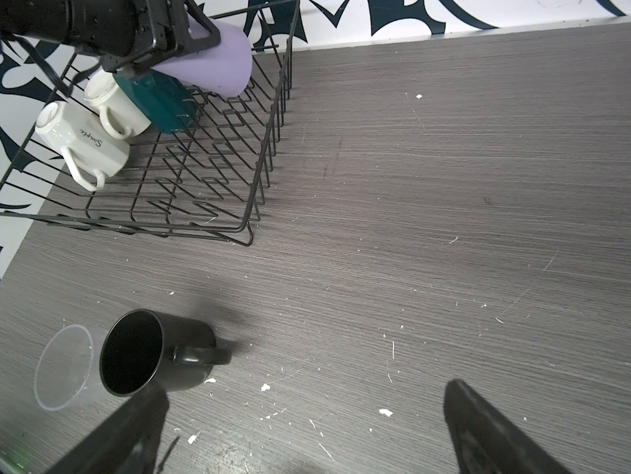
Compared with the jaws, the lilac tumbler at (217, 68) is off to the left.
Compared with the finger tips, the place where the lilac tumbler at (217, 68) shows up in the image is higher.
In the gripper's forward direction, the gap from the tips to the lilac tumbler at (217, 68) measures 13.5 in.
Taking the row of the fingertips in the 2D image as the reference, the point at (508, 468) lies below it.
